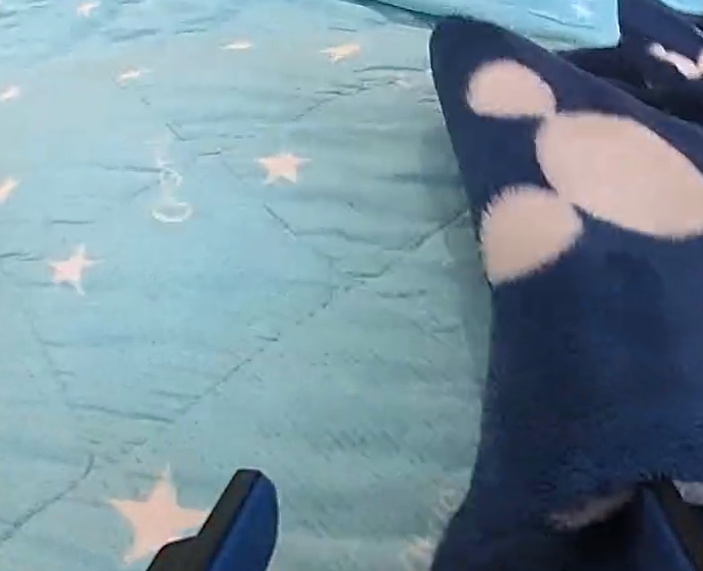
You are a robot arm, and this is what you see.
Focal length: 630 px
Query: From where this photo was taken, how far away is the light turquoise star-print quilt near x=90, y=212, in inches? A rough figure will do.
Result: roughly 9 in
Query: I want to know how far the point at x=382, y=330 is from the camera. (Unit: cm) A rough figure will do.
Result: roughly 18 cm
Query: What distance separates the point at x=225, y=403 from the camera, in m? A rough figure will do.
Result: roughly 0.17 m
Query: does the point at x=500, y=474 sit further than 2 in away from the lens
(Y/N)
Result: Y
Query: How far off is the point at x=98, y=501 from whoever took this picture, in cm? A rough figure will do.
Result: roughly 15 cm
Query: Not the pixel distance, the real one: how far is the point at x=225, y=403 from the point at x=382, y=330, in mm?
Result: roughly 50 mm
